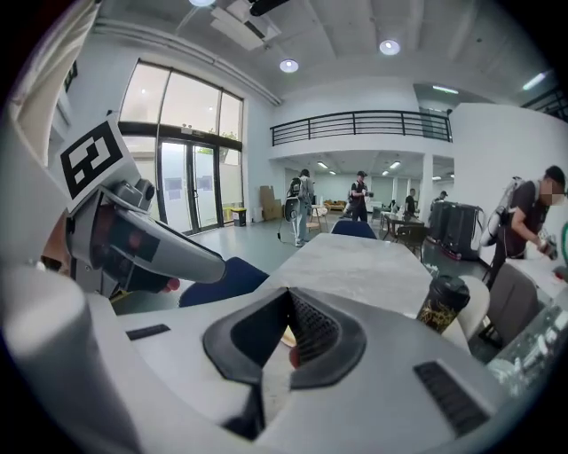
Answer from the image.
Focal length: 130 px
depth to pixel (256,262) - 2.1 meters
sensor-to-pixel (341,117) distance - 3.3 meters
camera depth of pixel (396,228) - 1.9 meters
